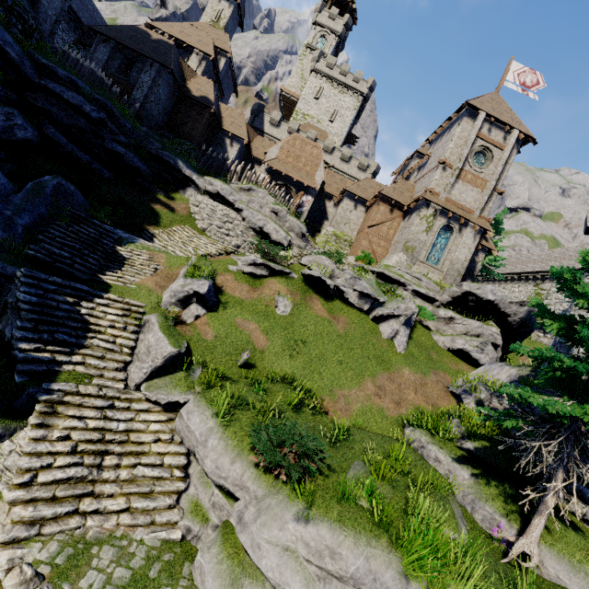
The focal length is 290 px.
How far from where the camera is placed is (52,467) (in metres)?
6.98

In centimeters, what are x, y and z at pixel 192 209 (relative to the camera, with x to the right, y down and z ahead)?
(-749, -627, 2170)

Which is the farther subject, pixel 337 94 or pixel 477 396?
pixel 337 94

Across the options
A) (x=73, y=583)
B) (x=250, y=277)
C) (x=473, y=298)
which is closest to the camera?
(x=73, y=583)

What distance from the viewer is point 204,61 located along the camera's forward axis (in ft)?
98.4

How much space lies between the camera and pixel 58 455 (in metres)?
7.24

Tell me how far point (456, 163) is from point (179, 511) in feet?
98.4

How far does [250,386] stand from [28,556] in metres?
6.70

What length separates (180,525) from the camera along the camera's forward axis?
741 cm

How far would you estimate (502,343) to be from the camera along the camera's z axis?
811 inches

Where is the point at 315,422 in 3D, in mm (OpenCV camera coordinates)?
(734, 4550, 10438)

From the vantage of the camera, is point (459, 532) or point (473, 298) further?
point (473, 298)

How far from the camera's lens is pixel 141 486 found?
25.1 feet

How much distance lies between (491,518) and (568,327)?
5783 millimetres

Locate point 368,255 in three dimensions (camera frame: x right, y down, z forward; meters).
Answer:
(6.66, -3.52, 26.48)

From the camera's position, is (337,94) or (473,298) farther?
(337,94)

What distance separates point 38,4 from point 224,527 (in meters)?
26.6

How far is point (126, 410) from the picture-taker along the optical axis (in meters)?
9.03

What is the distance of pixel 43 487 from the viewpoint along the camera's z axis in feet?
21.7

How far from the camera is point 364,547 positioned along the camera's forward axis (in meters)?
5.56

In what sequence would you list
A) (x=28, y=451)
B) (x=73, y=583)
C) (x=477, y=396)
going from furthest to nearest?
(x=477, y=396) > (x=28, y=451) > (x=73, y=583)

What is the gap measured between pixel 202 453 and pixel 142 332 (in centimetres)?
552

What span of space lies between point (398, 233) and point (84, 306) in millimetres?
25988
